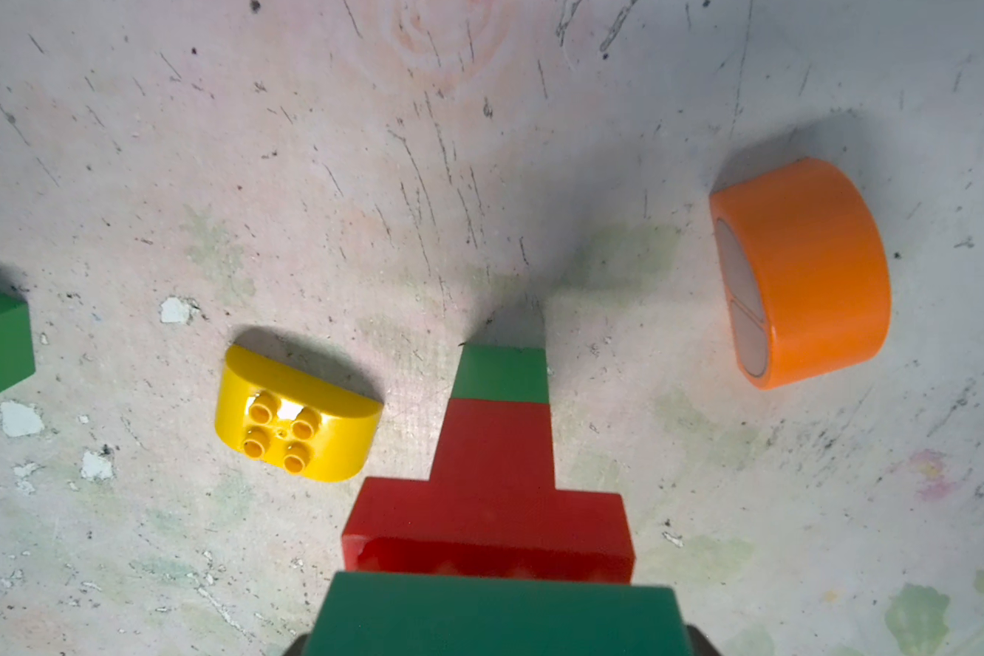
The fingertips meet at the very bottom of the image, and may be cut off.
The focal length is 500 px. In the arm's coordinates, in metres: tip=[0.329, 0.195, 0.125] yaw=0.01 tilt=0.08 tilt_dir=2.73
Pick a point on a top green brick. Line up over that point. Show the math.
Top green brick: pixel (498, 637)
Where the gripper would land: (487, 650)
Offset right in the image ~ 0.002 m
Offset up in the image ~ 0.018 m
Image right, in the arm's axes = (cos(yaw), sin(yaw)) = (cos(0.01), sin(0.01)) = (1.000, 0.010)
Image up, in the arm's axes = (-sin(yaw), cos(yaw)) = (-0.010, 1.000)
Move = offset right * image right + offset up * image up = 0.002 * (1.000, 0.010) + 0.018 * (-0.010, 1.000) = (0.002, 0.018) m
New position = tip + move = (0.329, 0.195) + (0.002, 0.018) = (0.331, 0.213) m
Distance to move = sqrt(0.002**2 + 0.018**2) = 0.018 m
Lined up before moving (within 0.02 m)? 0.018 < 0.02, so yes
